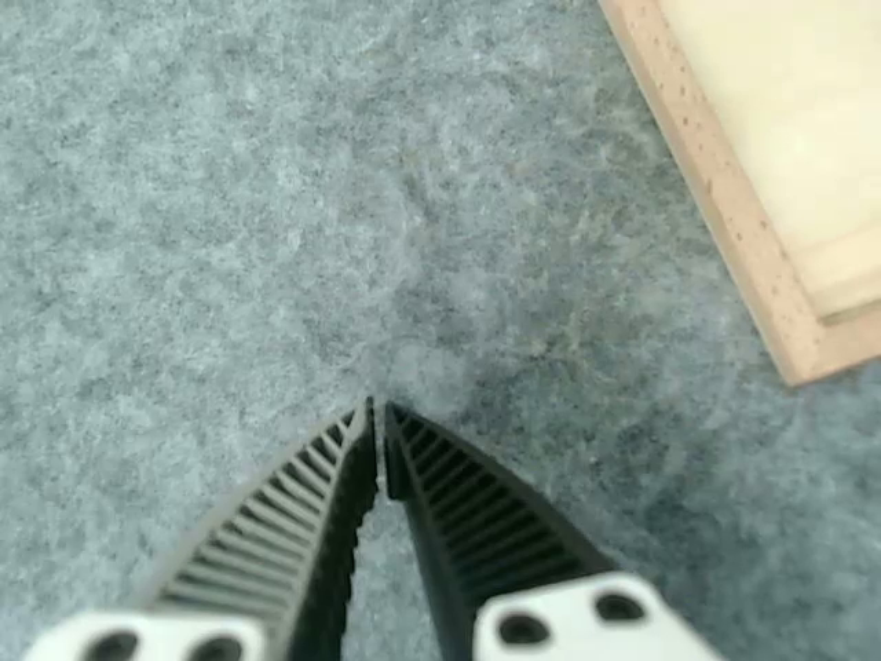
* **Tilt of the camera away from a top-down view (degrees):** 11
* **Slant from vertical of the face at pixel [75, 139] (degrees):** 90
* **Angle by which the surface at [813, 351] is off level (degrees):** 5
